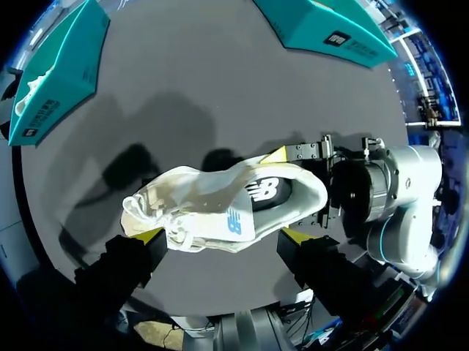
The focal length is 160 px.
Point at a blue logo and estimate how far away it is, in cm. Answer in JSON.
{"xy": [233, 216], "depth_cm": 14.3}
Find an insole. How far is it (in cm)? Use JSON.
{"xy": [271, 191], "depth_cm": 21.3}
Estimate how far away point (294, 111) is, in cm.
24.4
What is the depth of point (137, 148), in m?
0.23
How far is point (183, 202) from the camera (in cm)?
16.2
